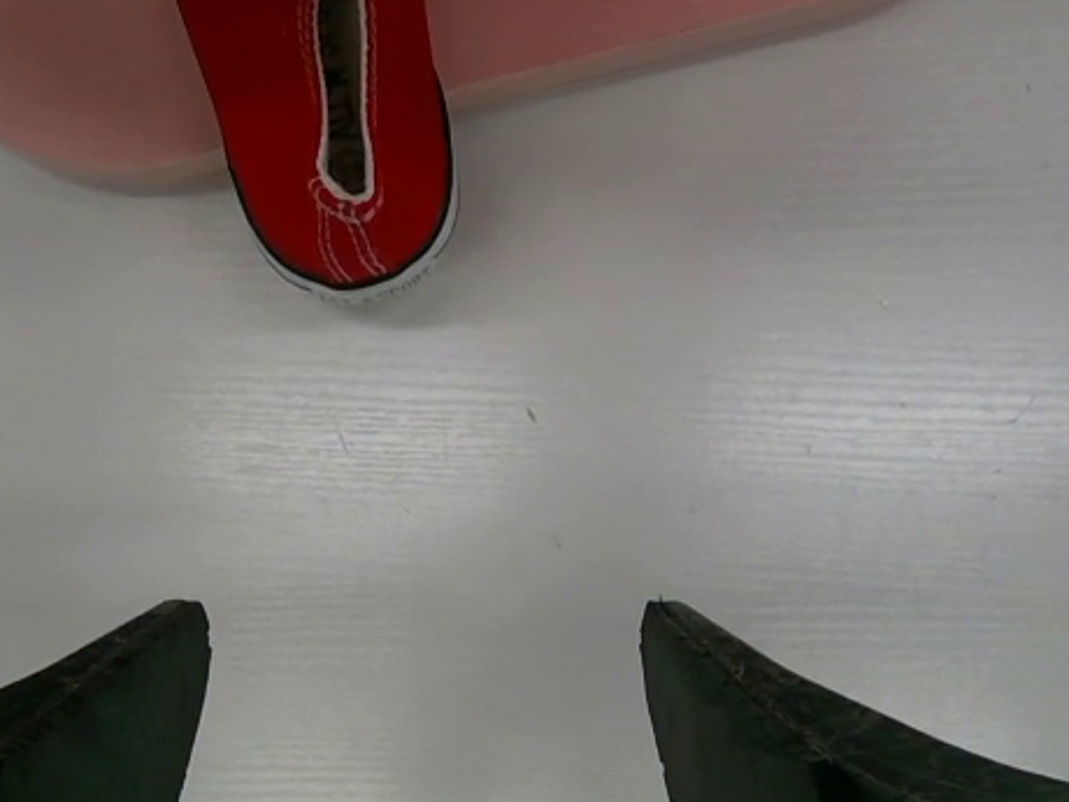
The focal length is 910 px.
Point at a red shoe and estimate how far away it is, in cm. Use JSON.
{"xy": [307, 33], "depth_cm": 22.7}
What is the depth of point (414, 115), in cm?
23.1
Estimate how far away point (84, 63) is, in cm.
28.4
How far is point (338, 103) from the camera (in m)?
0.223
